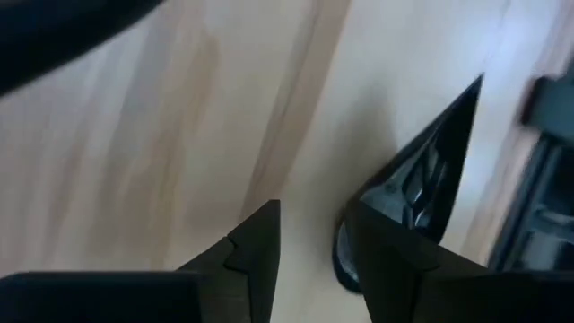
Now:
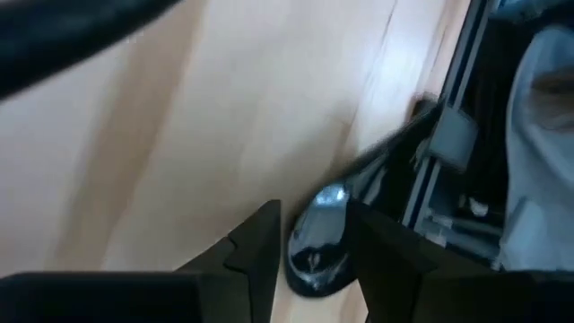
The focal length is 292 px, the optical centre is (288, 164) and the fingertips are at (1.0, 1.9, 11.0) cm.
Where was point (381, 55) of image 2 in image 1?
[498, 40]
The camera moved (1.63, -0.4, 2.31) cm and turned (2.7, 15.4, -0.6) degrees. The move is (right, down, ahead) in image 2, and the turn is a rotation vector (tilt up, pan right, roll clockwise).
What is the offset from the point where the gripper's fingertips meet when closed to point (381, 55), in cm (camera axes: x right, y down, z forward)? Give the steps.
In image 1: (498, 40)
Lens distortion: too large to triangulate
Depth ~ 13.8 cm
Right of the camera = (x - centre x) * depth / focal length = (381 - 288) * 13.8 / 292 = 4.4 cm
Down from the camera = (y - centre y) * depth / focal length = (55 - 164) * 13.8 / 292 = -5.2 cm
From the fingertips = (right, down, depth) - fingertips = (4.4, -5.2, 13.8) - (1.0, 1.9, 11.0) = (3.4, -7.1, 2.8) cm
Between the fingers? no
